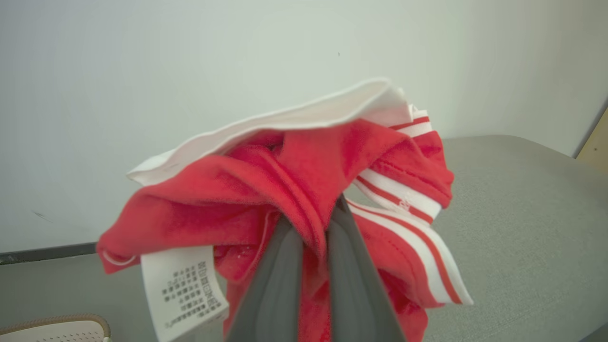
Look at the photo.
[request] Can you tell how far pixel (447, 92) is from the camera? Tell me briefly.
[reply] From the viewpoint of this photo, pixel (447, 92) is 66 cm away.
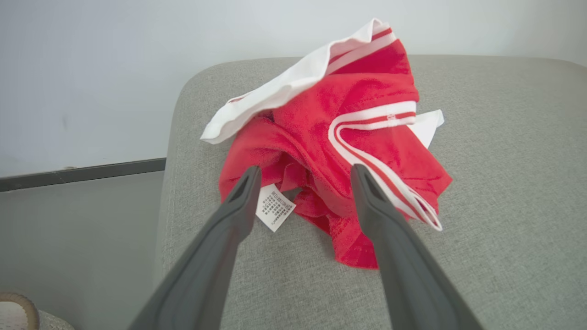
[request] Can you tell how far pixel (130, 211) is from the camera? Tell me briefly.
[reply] From the viewpoint of this photo, pixel (130, 211) is 50 cm away.
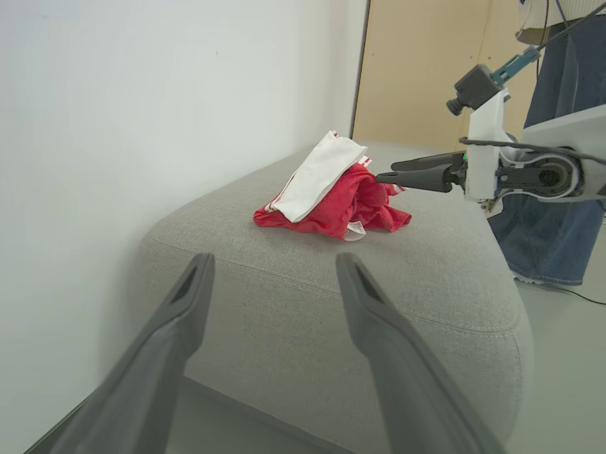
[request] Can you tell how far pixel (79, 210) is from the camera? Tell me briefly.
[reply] From the viewpoint of this photo, pixel (79, 210) is 40 cm away.
